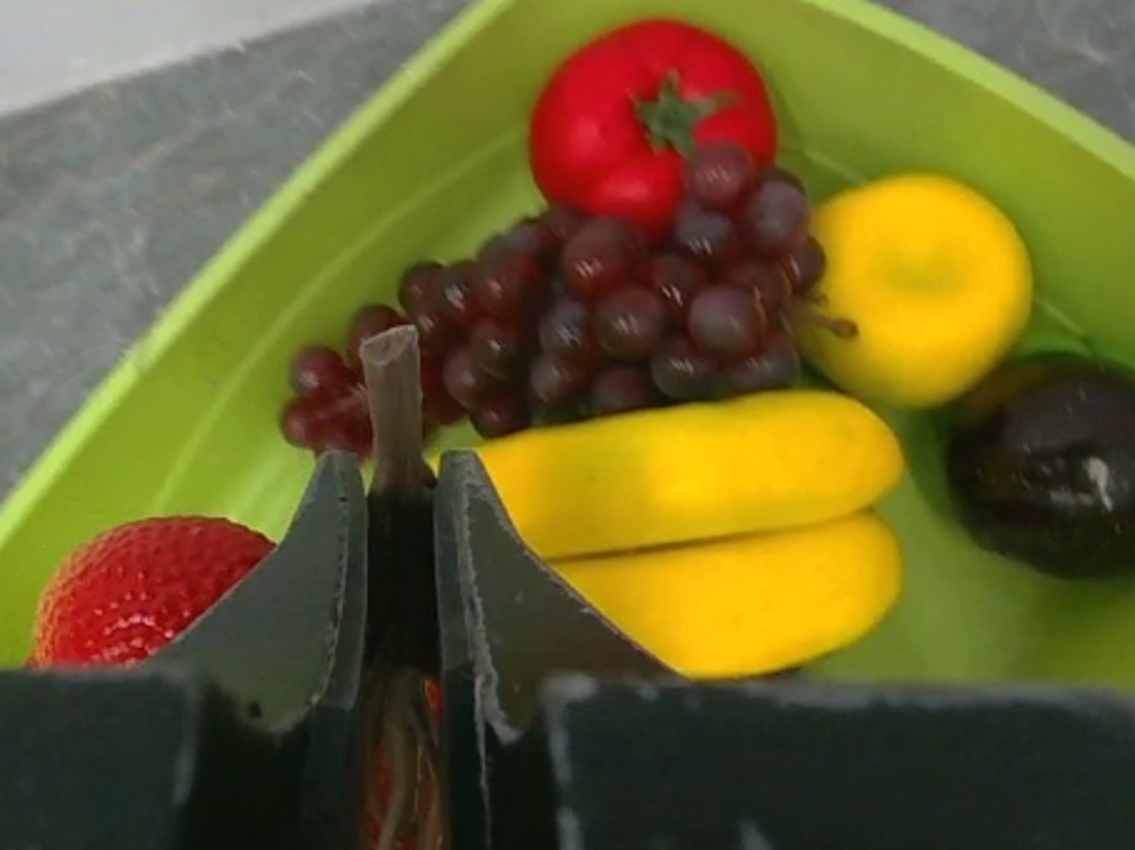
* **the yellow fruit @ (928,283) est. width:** 60 millimetres
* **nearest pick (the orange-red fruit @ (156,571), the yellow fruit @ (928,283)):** the orange-red fruit
